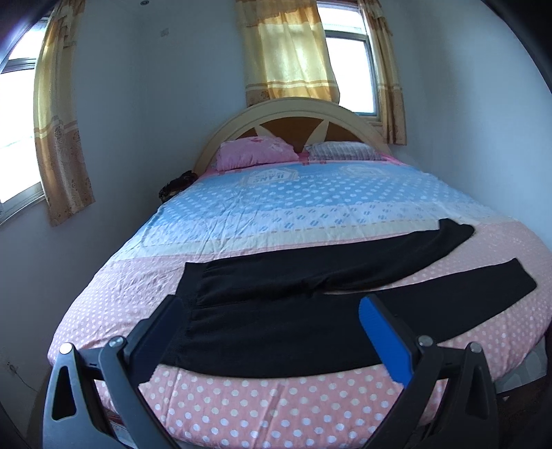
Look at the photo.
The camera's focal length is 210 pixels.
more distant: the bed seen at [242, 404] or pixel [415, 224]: Pixel [415, 224].
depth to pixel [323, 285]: 36.0cm.
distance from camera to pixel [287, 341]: 28.0cm.
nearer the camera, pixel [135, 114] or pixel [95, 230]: Pixel [95, 230].
